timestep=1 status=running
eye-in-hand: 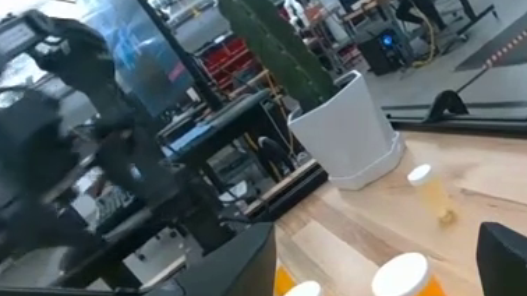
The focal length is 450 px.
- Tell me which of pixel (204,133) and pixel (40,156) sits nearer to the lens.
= pixel (40,156)
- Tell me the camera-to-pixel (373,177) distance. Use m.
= 0.665
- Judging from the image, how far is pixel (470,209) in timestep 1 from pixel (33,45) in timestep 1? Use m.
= 0.580
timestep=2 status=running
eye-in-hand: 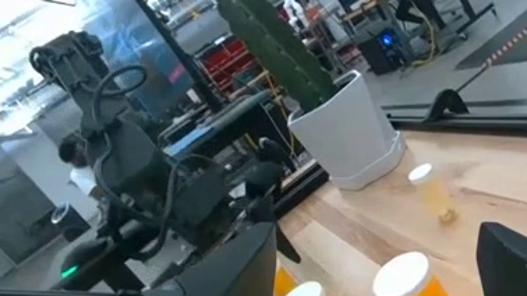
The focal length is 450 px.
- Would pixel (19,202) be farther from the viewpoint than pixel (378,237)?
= yes
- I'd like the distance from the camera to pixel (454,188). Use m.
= 0.492
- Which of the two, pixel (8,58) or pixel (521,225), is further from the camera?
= pixel (8,58)
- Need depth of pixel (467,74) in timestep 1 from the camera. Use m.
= 3.616
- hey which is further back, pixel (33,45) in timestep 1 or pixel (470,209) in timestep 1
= pixel (33,45) in timestep 1
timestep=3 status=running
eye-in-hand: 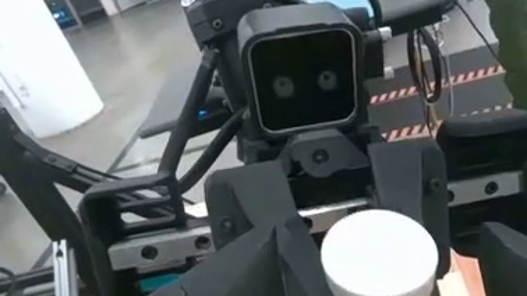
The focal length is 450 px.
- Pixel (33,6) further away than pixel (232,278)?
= yes
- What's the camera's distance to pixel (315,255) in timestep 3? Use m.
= 0.133
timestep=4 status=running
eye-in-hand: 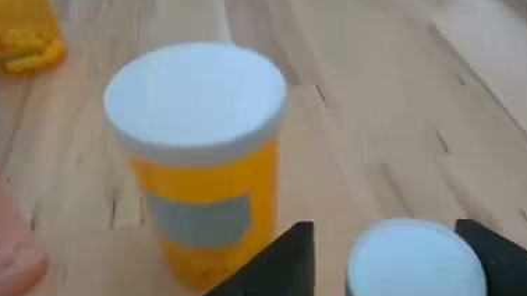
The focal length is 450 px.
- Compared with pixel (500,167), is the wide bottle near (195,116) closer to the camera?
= yes
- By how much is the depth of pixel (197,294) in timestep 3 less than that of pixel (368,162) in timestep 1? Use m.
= 0.587
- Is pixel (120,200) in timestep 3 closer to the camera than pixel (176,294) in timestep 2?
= no
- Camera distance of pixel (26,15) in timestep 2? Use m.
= 4.502
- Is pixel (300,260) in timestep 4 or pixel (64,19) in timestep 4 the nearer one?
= pixel (300,260) in timestep 4
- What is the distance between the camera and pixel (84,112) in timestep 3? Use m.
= 4.237
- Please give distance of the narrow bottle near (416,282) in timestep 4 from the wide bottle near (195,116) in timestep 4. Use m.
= 0.065
